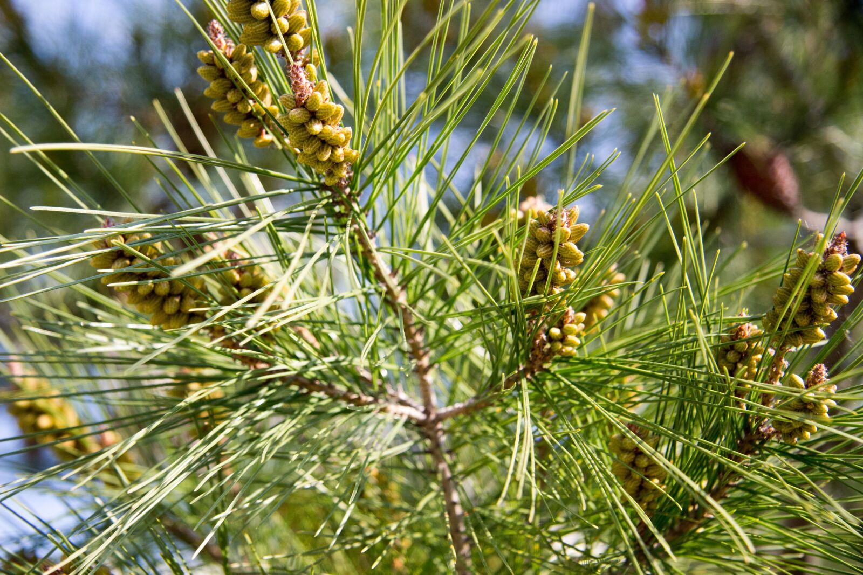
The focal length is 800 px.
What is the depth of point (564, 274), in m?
0.19
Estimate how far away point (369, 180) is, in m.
0.19
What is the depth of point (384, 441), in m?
0.23
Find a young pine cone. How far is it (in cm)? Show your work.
Pixel: (235, 90)
Edges: (210, 22), (266, 146)
Apparent size = sqrt((266 - 210)^2 + (146 - 22)^2) = 136 px
Actual size ≈ 3.3 cm
Distance from the camera = focal length * actual size / apparent size = 800 * 3.3 / 136 = 19.4 cm
